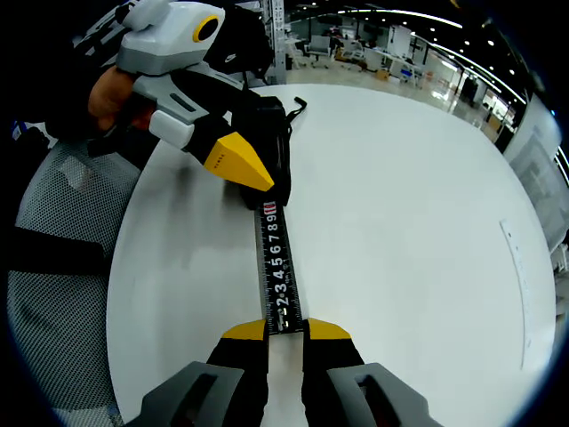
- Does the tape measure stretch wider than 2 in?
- No
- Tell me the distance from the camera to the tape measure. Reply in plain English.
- It's about 4.6 in away.
